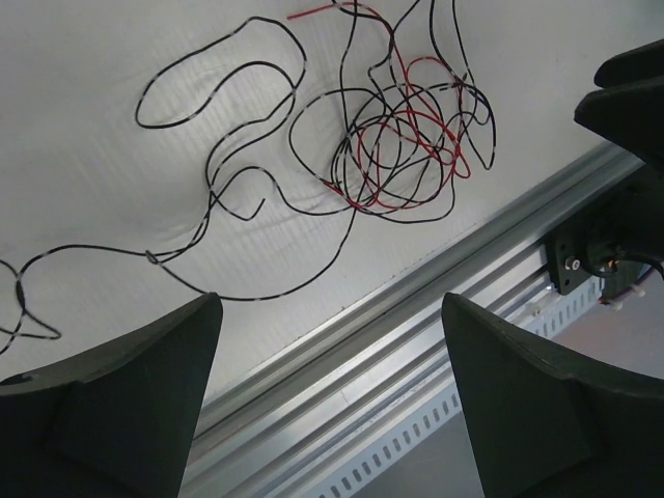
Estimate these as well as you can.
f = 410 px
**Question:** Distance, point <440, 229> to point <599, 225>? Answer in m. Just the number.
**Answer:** 0.181

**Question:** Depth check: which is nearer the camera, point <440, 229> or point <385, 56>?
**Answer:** point <385, 56>

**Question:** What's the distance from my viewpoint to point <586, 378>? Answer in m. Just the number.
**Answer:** 0.069

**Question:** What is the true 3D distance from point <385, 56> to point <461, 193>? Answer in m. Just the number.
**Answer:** 0.115

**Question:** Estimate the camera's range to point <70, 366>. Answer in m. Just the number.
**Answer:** 0.081

